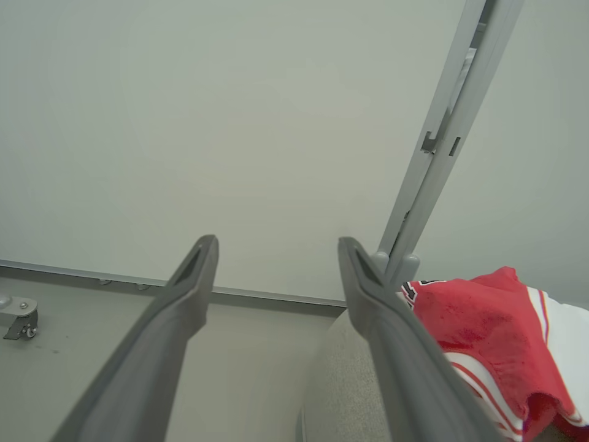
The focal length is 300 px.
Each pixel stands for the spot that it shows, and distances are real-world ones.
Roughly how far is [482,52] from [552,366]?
0.49 meters

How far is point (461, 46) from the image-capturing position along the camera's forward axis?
49.4 centimetres

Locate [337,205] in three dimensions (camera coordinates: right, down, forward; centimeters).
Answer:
(8.7, -3.0, 62.2)

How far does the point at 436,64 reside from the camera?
0.50 metres

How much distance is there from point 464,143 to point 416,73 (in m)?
0.16

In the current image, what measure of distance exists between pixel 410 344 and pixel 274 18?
516 mm

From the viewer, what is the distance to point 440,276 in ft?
2.35

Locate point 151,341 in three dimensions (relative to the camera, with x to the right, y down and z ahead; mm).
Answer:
(-32, 28, 65)

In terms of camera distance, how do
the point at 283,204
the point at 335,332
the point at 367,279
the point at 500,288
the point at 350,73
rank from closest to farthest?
1. the point at 367,279
2. the point at 500,288
3. the point at 335,332
4. the point at 350,73
5. the point at 283,204

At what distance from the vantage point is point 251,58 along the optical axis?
481 millimetres

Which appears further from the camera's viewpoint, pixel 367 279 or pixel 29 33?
pixel 29 33

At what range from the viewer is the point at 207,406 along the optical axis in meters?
0.55

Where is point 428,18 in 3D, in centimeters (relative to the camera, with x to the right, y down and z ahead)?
(20.6, -31.1, 47.0)

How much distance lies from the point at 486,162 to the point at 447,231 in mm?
155

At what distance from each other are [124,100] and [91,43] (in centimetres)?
9.8

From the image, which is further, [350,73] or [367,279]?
[350,73]

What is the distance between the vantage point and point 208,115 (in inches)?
20.49

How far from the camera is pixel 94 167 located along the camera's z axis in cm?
55.4

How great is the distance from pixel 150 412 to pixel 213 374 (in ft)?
2.08

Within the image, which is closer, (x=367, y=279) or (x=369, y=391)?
(x=367, y=279)

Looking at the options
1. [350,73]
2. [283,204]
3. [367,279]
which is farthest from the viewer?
[283,204]

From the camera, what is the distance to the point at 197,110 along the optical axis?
0.52 metres

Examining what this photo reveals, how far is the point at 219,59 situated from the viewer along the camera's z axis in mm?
478
